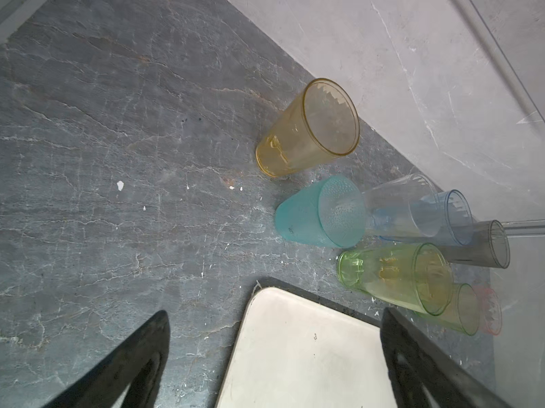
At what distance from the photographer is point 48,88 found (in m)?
0.239

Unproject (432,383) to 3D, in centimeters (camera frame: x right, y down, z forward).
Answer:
(4.5, 4.7, 6.5)

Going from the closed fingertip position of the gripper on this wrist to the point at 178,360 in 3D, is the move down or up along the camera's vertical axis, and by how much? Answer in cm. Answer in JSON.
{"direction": "down", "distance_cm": 11.6}

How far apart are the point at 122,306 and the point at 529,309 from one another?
3.234 feet

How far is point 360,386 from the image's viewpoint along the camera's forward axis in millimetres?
379

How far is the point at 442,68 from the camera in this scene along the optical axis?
380 mm

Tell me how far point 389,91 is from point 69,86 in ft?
1.650

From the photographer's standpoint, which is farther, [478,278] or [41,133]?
[478,278]

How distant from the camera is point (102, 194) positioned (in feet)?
0.819

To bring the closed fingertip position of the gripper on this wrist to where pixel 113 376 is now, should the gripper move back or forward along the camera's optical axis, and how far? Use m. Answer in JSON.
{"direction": "back", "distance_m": 0.030}

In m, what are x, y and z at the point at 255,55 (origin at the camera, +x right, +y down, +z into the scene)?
(-0.027, -0.234, 0.376)

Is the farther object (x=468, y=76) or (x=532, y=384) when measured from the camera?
(x=532, y=384)

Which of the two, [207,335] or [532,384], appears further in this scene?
[532,384]

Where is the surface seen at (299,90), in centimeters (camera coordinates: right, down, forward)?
(5.0, -19.5, 41.3)

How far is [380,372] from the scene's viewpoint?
405 mm

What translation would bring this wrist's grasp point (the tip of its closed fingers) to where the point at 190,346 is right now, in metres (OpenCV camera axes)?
(-0.095, 0.106, 0.173)

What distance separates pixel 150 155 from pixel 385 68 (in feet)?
1.373

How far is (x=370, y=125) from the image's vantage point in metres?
0.506

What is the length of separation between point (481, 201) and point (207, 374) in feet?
2.678

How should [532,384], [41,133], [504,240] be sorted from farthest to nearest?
[532,384], [504,240], [41,133]

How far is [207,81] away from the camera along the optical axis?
12.92 inches

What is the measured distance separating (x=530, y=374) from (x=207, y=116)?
0.988m

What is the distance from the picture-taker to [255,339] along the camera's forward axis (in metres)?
0.304

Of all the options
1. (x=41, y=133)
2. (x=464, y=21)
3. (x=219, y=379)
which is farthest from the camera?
(x=464, y=21)

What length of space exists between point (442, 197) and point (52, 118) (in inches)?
20.13

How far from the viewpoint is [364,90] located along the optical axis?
459 millimetres

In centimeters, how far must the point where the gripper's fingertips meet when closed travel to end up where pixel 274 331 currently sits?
25.1
